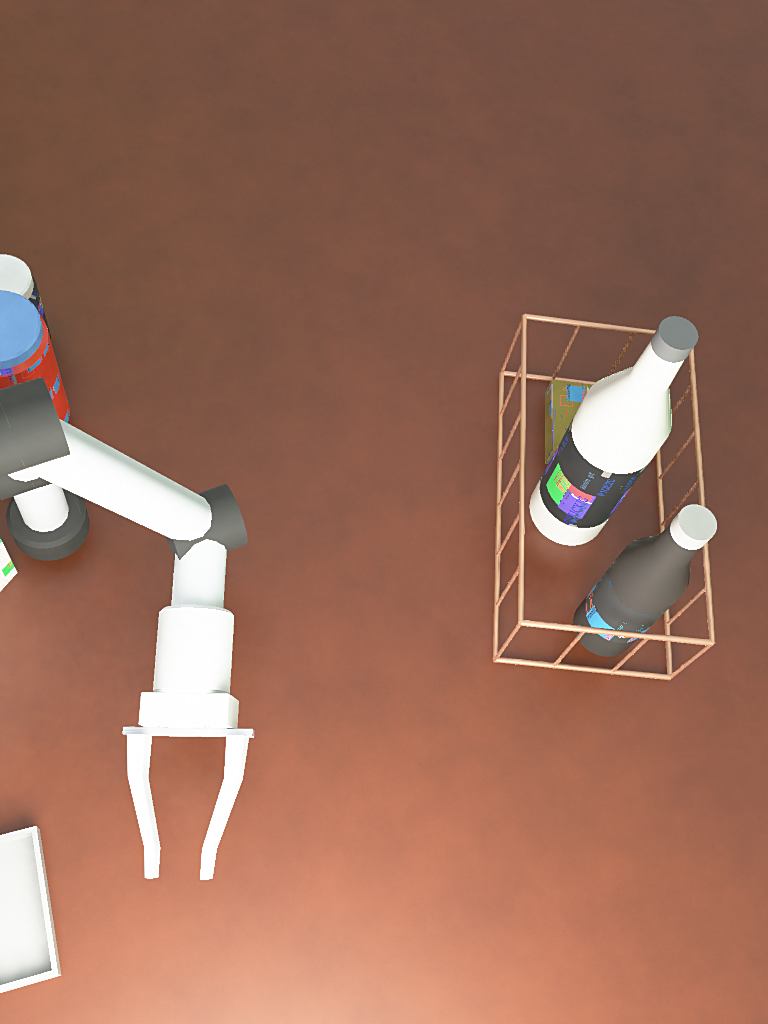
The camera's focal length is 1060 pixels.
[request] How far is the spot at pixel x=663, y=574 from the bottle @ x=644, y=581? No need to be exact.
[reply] ~2 centimetres
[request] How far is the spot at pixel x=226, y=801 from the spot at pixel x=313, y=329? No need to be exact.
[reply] ~52 centimetres
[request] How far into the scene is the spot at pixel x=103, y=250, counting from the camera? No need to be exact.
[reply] ~112 centimetres
